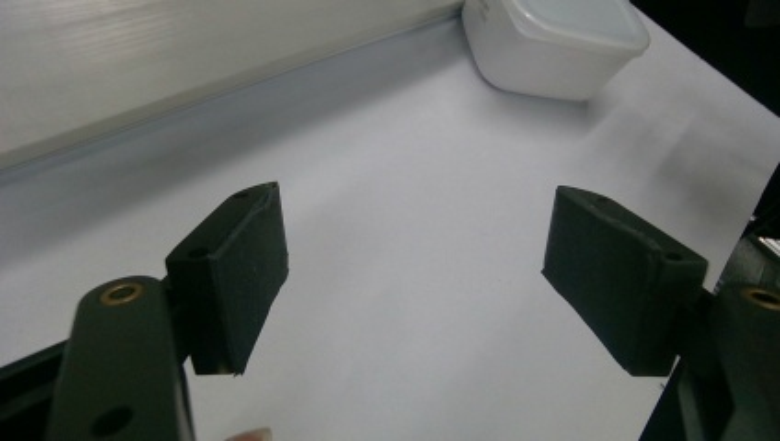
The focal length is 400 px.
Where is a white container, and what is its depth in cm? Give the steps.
Location: (554, 41)
Edge pixels: (471, 50), (644, 50)
Apparent span = 644 - 471 = 173 px
Physical span ≈ 12.6 cm
Distance = focal length · physical span / apparent span = 400 · 12.6 / 173 = 29.1 cm
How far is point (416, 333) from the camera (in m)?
0.202
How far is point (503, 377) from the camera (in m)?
0.204
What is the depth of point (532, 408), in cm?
20.1
